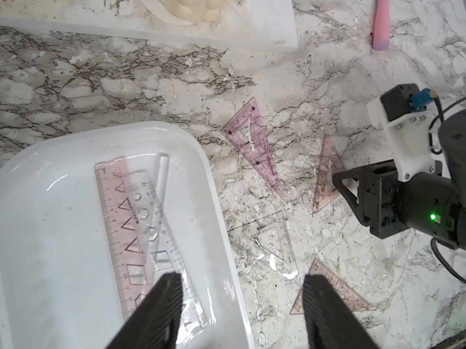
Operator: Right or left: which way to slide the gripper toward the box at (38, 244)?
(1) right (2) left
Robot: (2) left
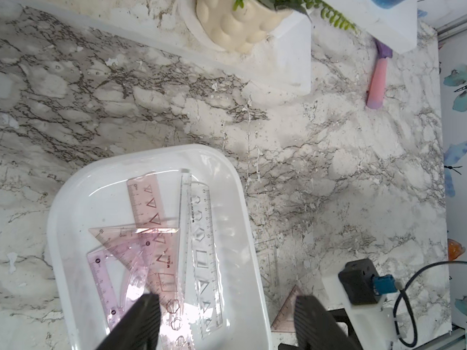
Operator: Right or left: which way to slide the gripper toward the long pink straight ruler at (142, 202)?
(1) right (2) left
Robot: (2) left
